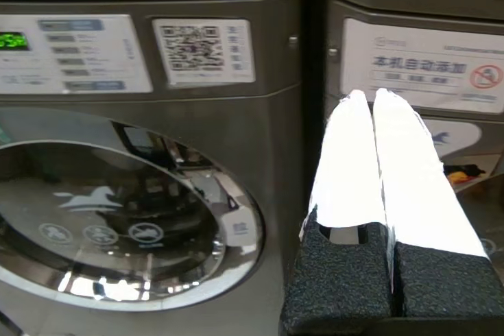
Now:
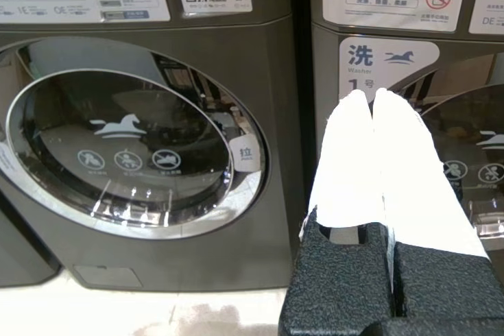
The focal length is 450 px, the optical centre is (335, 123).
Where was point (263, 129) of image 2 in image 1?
[262, 205]
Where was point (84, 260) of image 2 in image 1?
[49, 328]
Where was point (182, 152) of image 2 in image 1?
[165, 226]
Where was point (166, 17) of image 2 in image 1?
[147, 88]
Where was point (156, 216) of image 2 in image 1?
[133, 289]
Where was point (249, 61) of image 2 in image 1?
[247, 135]
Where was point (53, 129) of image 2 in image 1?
[9, 201]
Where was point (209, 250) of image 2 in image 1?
[194, 320]
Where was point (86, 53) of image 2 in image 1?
[47, 125]
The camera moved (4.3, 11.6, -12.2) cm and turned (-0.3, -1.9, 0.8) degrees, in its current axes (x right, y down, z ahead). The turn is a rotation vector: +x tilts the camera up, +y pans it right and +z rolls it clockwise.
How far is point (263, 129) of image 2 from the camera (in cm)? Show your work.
Same point in image 1: (262, 205)
Lens distortion: small
Without the rotation = (262, 205) rotated by (0.3, 1.9, -0.8) degrees = (278, 203)
Shift in y = 203 - 129 = 74 px
Pixels from centre = 203 - 123 = 80 px
Depth = (focal length * move down - pixels from centre * move ahead) / shift = (450 * 11.6 - 80 * (-12.2)) / 74 = (5220 - (-976)) / 74 = 6196 / 74 = 83.7 cm
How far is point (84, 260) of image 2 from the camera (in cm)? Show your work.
Same point in image 1: (49, 328)
Lens distortion: too large to triangulate
Estimated depth ≈ 114.7 cm
